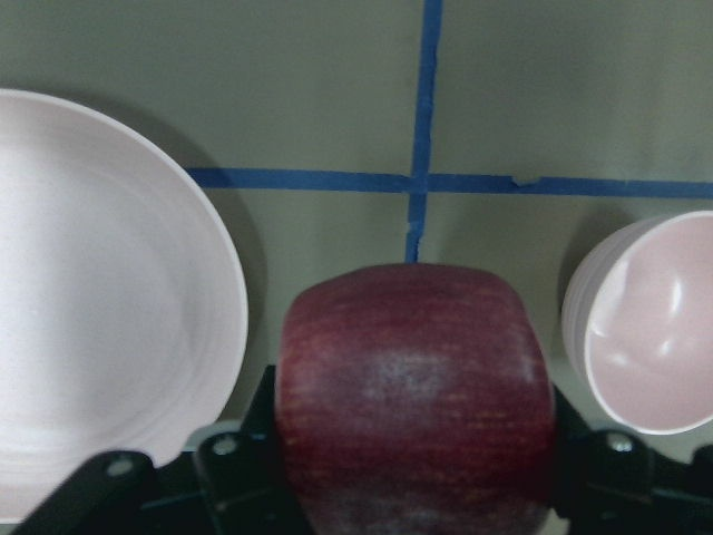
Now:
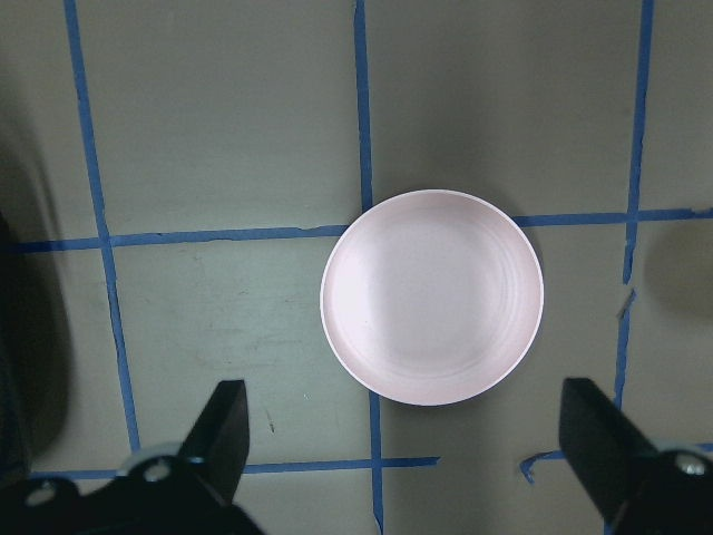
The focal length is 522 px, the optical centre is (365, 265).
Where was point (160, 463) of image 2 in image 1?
on the gripper
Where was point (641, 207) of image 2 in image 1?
[433, 169]
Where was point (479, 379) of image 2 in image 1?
hidden
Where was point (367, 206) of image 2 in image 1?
out of view
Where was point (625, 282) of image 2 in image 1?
hidden
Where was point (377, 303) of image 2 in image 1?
out of view
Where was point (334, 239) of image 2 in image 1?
out of view
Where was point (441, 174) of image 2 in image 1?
[58, 72]
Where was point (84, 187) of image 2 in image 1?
out of view
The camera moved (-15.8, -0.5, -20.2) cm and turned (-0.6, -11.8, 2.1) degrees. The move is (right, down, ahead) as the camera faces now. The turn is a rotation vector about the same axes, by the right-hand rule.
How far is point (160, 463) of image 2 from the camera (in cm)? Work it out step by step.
Same point in image 1: it moves with the camera, so can't triangulate
Depth ~ 10.1 cm
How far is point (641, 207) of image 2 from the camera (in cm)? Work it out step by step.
Same point in image 1: (433, 169)
Lens distortion: small
Without the rotation = (433, 169) rotated by (0.6, 11.8, -2.1) degrees = (543, 154)
Disparity in x = 543 - 641 = -98 px
Pixels from centre = 543 - 365 = 178 px
Depth = (focal length * move right - pixels from centre * move ahead) / disparity = (522 * (-15.8) - 178 * (-20.2)) / (-98) = (-8247.6 - (-3595.6)) / (-98) = -4652 / (-98) = 47.5 cm
